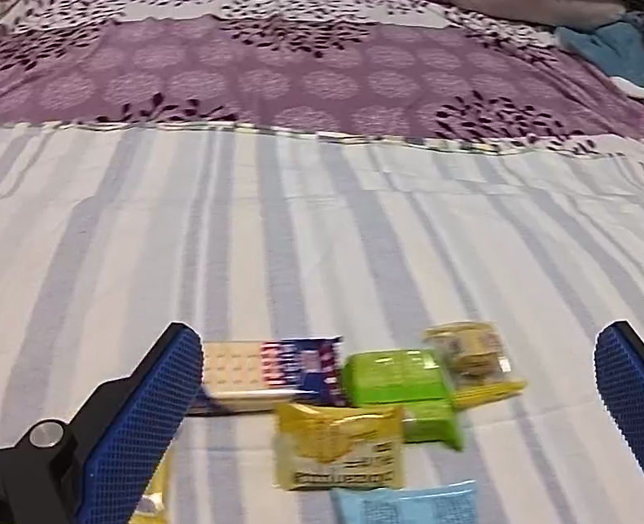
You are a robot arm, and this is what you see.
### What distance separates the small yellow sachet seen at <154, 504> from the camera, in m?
around 0.245 metres

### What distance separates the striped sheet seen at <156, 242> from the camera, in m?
around 0.427 metres

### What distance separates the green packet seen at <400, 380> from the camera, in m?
around 0.305 metres

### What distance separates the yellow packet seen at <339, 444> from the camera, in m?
around 0.265 metres

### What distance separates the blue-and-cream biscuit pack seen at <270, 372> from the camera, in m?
around 0.306 metres

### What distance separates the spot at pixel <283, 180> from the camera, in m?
around 0.572 metres

